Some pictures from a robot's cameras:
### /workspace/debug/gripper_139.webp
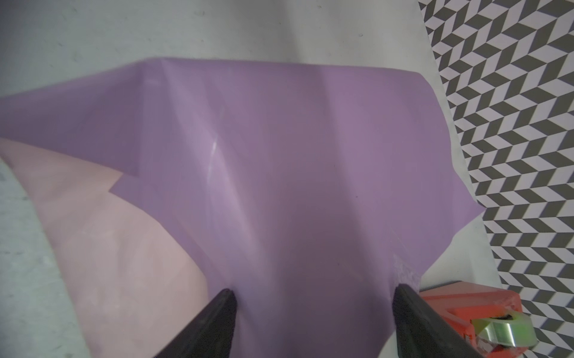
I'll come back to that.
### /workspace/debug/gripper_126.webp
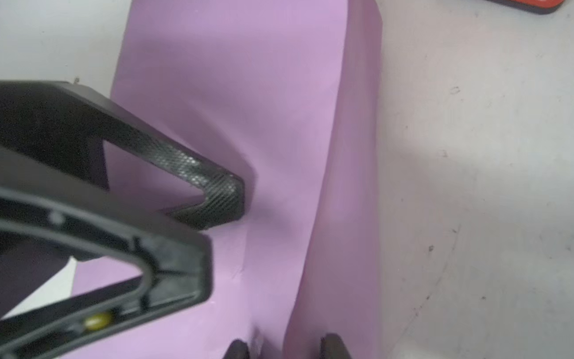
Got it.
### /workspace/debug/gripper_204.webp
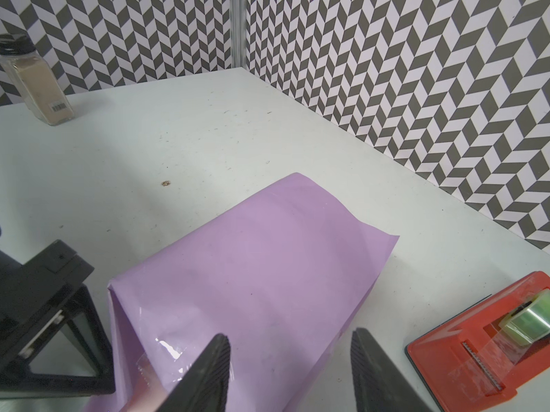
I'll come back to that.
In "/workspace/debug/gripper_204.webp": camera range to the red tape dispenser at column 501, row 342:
17.4 cm
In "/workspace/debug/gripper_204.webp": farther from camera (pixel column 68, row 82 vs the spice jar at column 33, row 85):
Pixel column 68, row 82
